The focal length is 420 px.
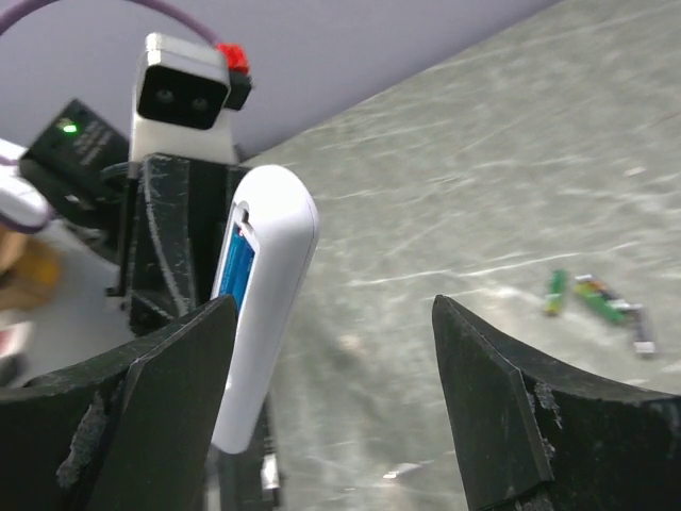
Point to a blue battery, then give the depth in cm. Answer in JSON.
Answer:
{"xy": [236, 267], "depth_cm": 16.6}

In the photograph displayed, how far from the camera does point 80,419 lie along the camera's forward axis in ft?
0.211

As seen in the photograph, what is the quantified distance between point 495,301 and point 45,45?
0.627 meters

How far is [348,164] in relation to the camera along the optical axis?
585 millimetres

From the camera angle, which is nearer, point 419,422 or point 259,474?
point 419,422

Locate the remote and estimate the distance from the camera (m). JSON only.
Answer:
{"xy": [267, 310], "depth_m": 0.159}

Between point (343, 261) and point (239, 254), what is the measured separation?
0.334 meters

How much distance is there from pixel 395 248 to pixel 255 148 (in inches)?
14.57

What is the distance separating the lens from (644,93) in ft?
1.533

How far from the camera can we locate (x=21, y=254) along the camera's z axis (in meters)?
0.625

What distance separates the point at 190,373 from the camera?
107 millimetres

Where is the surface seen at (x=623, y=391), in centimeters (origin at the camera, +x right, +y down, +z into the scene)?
(4.3, 2.2, 6.5)

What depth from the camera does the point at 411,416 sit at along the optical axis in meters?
0.370

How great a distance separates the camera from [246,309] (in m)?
0.161

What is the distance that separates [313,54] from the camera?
625mm

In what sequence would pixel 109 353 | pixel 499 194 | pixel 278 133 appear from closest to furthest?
pixel 109 353 → pixel 499 194 → pixel 278 133

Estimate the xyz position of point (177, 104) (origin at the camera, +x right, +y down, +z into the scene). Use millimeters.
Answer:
(-92, -80, 223)

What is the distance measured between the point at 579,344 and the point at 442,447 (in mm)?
145

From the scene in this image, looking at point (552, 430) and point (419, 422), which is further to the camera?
point (419, 422)
